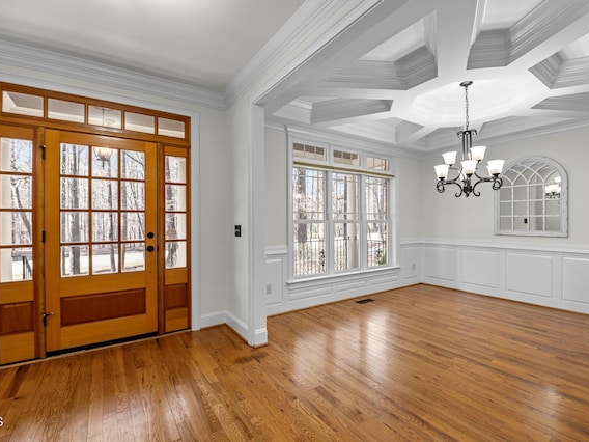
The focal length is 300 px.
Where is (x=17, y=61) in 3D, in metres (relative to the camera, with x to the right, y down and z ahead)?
(-2.48, -1.43, 2.72)

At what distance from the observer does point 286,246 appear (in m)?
4.26

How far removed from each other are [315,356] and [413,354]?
96cm

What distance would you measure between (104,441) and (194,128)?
9.79 ft

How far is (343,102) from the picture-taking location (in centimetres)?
395

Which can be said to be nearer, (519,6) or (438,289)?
(519,6)

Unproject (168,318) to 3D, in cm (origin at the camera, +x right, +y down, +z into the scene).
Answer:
(-144, 111, 343)

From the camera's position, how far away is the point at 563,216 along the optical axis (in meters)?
4.28

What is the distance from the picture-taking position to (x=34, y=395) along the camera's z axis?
2274 mm

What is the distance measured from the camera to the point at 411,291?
215 inches

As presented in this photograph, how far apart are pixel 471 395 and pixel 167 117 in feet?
12.9

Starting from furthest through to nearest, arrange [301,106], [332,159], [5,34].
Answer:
[332,159] > [301,106] > [5,34]

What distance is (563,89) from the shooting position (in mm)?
3065

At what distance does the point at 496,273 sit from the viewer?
493 cm

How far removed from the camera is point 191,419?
2.00m

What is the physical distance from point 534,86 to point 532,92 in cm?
18

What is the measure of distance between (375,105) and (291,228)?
201 cm

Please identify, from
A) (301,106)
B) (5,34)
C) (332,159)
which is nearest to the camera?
(5,34)

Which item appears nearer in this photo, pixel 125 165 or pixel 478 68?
pixel 478 68

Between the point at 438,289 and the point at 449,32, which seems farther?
the point at 438,289

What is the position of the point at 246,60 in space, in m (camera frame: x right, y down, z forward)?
(-0.47, -1.58, 2.95)

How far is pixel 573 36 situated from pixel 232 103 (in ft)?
10.3

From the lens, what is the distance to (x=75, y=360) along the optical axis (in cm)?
283
